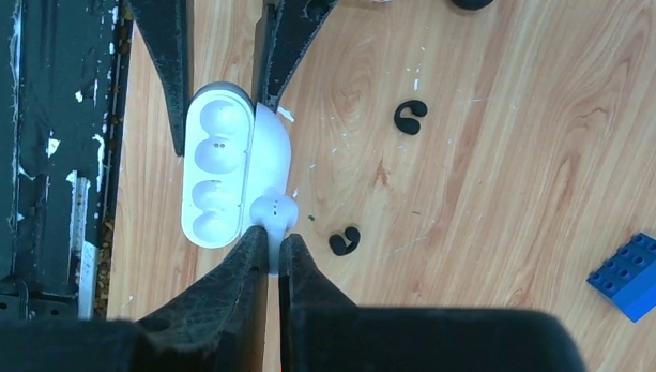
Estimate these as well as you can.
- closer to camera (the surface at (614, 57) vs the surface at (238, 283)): The surface at (238, 283)
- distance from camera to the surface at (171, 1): 12 cm
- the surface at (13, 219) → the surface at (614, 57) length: 48 cm
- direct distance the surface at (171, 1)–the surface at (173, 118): 5 cm
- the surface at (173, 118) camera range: 16 cm
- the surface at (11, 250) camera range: 34 cm
